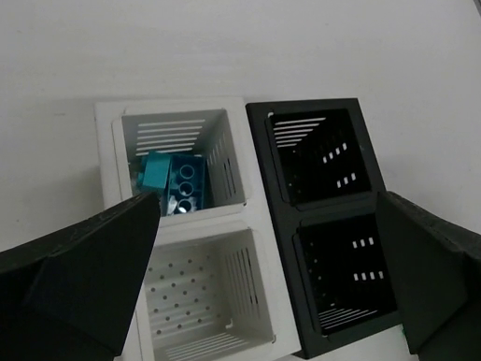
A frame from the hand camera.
forward gap from the jaw tips along the gripper's axis to the white bin seen at [213, 317]:
1.5 centimetres
lateral correction for the white bin seen at [213, 317]:
left
the black bin seen at [318, 166] left or right of hand:
right
end effector to the black bin seen at [318, 166] axial:
15.1 centimetres
